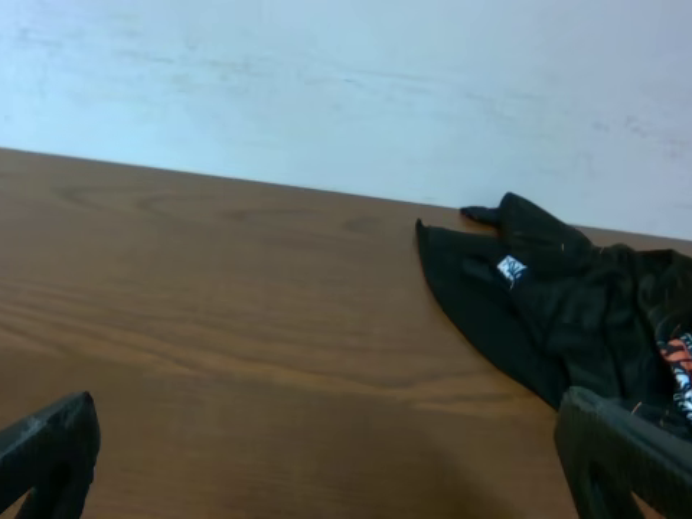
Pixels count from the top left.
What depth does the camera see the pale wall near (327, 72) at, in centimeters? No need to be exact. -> Its depth is about 55 cm.
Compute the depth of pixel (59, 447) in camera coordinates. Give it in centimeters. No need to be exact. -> It's roughly 8 cm from the lens.
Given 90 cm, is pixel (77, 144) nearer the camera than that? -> yep
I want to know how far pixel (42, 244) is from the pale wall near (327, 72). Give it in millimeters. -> Straight line: 356 mm.
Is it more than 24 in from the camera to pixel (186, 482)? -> nope
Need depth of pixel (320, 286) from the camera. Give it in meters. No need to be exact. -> The camera is 0.43 m from pixel (320, 286).
